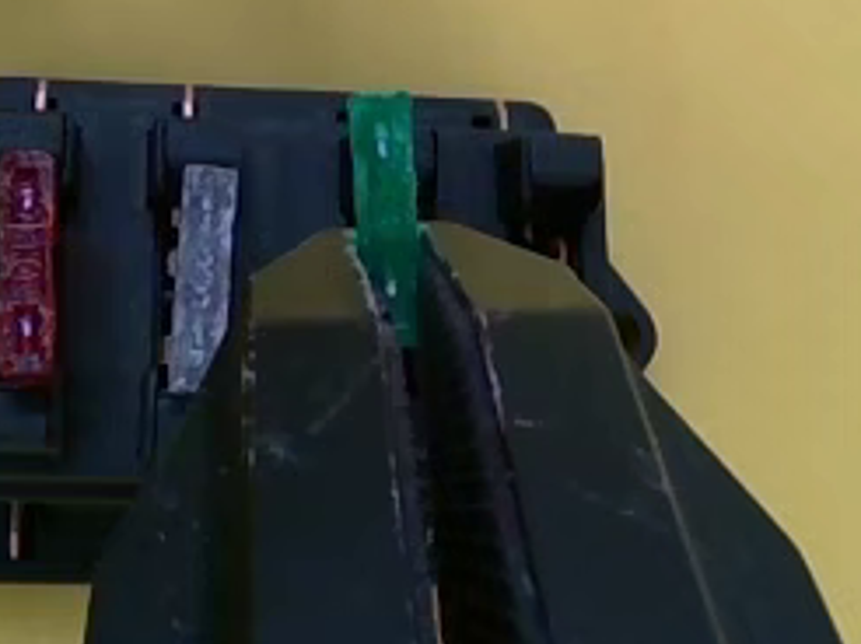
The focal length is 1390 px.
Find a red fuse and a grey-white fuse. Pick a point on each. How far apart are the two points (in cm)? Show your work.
Red fuse: pixel (19, 267), depth ≈ 12.5 cm
Grey-white fuse: pixel (194, 278), depth ≈ 13.0 cm
Gap across the image ≈ 1.6 cm
Depth gap = 13.0 − 12.5 = 0.5 cm
Straight-line distance = √(gap across the image² + depth gap²) = √(1.6² + 0.5²) = 1.7 cm
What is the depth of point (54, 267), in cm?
12.8
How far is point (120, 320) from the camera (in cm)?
13.1
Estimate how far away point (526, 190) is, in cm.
13.2
